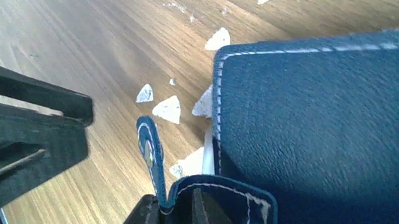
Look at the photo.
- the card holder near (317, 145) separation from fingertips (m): 0.047
